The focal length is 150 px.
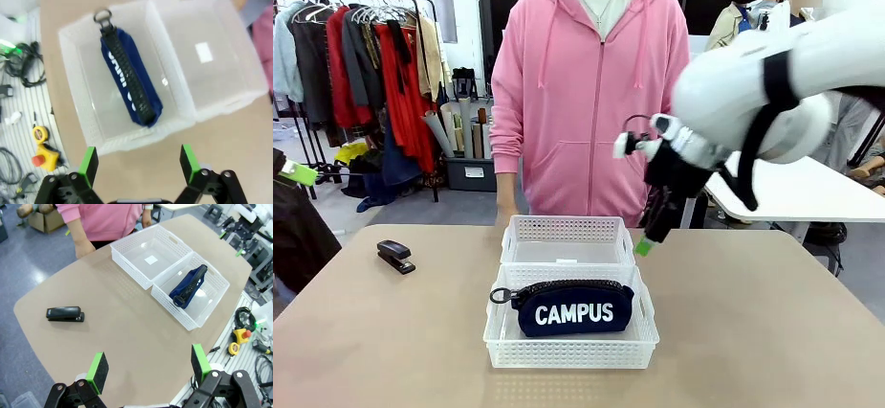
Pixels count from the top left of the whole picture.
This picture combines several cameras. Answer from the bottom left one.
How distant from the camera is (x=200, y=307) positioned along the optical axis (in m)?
0.576

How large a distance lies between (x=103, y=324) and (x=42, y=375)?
113.3 cm

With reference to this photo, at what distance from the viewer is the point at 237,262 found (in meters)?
0.795

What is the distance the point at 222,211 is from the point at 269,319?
3558 mm

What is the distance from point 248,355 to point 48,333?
37.42 inches

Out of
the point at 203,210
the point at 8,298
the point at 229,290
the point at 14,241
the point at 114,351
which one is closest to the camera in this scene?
the point at 114,351

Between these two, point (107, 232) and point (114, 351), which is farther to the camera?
point (107, 232)

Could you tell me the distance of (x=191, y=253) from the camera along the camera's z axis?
1.968 ft

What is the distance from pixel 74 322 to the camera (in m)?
0.460

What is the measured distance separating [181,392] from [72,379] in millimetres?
420

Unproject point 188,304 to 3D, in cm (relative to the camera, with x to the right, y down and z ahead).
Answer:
(19.1, -1.5, 56.1)

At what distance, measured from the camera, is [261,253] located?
215.5 cm

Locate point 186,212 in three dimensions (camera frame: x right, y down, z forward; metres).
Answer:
(1.071, -2.079, 2.767)

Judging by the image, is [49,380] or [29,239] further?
[29,239]

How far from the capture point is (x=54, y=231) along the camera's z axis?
185.3 centimetres

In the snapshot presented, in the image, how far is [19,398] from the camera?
951 millimetres

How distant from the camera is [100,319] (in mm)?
482
